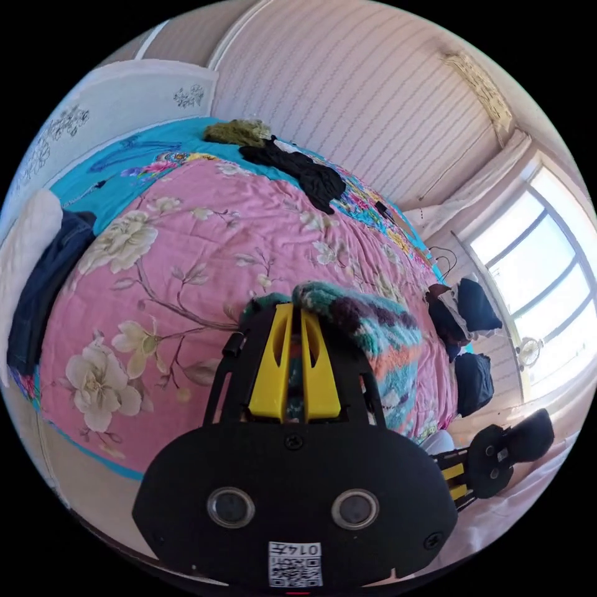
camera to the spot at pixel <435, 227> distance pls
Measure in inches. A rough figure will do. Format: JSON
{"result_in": 64}
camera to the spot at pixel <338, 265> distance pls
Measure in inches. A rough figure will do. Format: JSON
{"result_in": 19}
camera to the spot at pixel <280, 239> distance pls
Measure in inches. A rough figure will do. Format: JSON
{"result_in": 16}
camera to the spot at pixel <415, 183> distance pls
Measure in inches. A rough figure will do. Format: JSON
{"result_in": 56}
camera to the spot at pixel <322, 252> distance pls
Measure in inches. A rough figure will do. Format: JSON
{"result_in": 19}
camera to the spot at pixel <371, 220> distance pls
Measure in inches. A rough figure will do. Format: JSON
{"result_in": 35}
